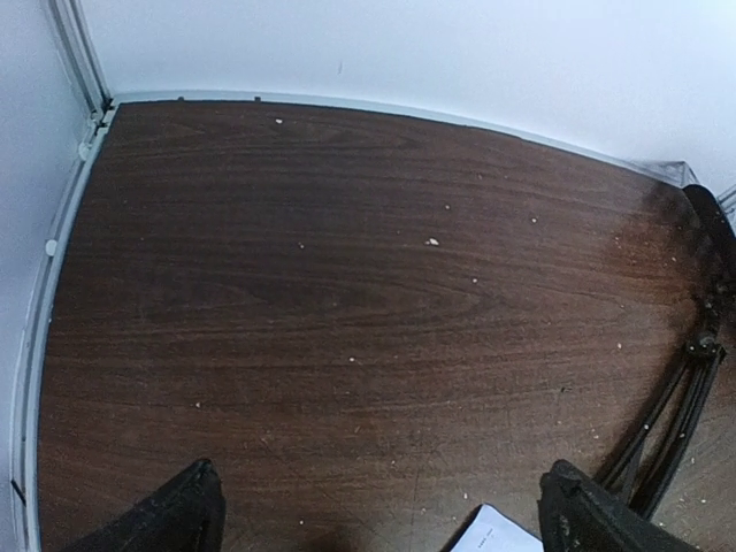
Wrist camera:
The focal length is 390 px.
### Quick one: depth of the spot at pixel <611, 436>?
341 millimeters

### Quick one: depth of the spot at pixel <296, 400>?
292 millimeters

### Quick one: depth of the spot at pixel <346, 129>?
408 millimeters

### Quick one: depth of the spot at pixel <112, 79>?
353 millimeters

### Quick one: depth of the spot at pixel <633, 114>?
450 millimeters

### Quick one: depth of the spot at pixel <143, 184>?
328 millimeters

